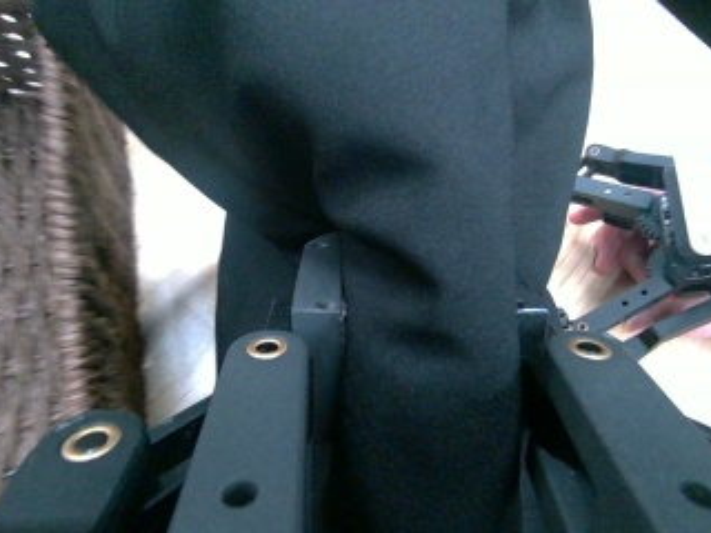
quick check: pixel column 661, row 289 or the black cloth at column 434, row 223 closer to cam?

the black cloth at column 434, row 223

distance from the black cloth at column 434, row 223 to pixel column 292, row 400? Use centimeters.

3.3 cm

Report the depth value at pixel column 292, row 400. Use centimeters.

6.4 cm

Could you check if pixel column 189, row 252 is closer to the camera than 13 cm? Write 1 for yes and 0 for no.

0

